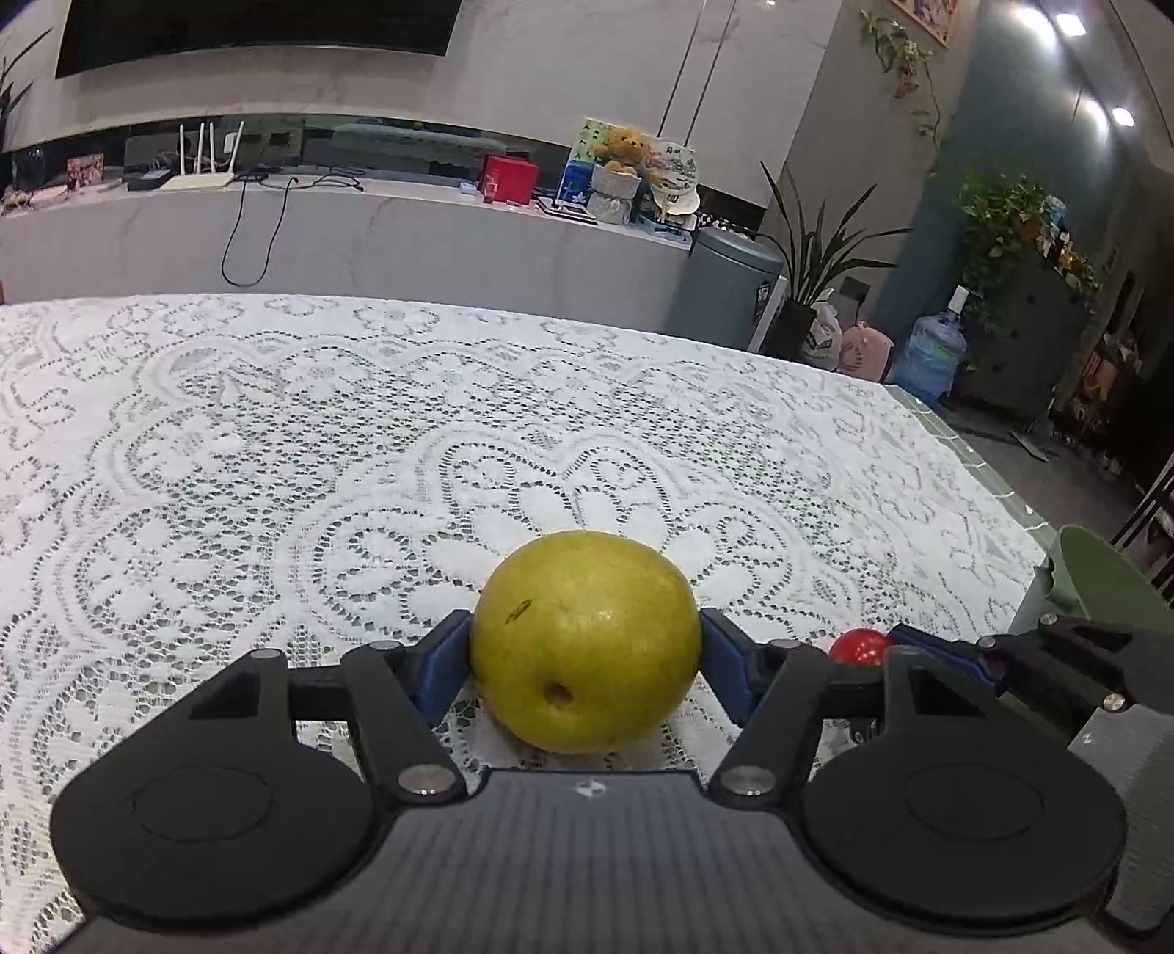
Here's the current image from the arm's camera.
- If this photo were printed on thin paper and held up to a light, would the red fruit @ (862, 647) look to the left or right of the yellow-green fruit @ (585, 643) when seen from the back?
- Left
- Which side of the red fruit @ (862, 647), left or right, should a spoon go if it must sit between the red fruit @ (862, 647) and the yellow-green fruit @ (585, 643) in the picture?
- Left
